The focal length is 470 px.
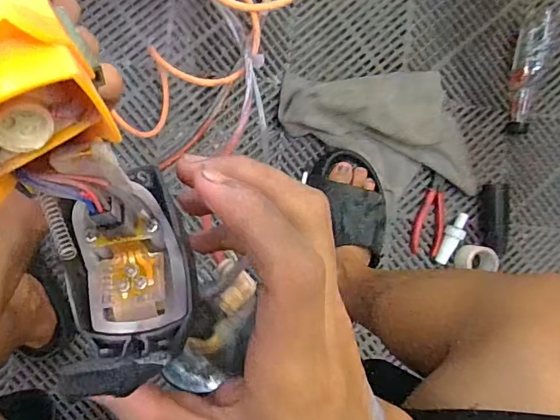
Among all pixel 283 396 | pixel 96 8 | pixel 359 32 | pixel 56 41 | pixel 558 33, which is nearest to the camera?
pixel 56 41

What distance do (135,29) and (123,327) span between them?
669 mm

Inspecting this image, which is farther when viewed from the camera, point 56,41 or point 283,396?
point 283,396

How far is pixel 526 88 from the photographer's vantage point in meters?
0.865

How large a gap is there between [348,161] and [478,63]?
29.9cm

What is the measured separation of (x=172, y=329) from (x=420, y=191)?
29.16 inches

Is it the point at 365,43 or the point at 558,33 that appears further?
the point at 558,33

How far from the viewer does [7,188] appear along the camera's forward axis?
0.397ft

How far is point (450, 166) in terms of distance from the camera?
838mm

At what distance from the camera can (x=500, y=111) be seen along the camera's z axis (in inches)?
34.25

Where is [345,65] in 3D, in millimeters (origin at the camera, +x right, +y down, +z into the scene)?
(104, -240, 808)

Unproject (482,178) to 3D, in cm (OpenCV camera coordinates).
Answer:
(34.0, -5.5, 87.0)

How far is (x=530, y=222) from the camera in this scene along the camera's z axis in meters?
0.880

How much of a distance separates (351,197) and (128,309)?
603 mm

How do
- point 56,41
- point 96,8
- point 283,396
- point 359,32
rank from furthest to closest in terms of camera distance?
point 359,32, point 96,8, point 283,396, point 56,41

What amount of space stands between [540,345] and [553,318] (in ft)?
0.068

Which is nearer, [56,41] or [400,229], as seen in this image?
[56,41]

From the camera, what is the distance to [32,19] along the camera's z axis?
0.298ft

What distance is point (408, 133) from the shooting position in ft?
2.643

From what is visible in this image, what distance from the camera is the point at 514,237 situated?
873mm

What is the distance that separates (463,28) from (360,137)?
27.1 centimetres

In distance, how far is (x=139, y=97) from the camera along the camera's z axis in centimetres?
72.1

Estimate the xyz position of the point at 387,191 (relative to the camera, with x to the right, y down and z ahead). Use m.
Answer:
(0.176, -0.031, 0.838)
